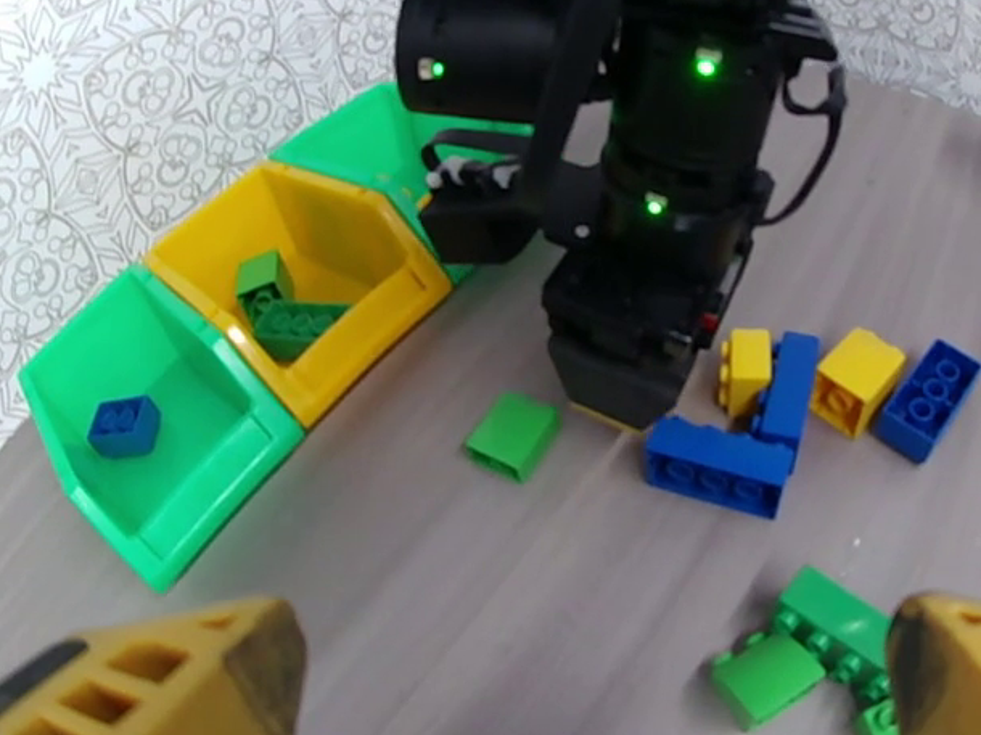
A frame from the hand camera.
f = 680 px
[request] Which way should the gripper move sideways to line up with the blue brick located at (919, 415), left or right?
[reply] right
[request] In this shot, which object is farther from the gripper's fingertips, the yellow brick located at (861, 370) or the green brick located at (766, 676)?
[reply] yellow brick
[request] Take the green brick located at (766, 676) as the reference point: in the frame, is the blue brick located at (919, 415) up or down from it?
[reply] up
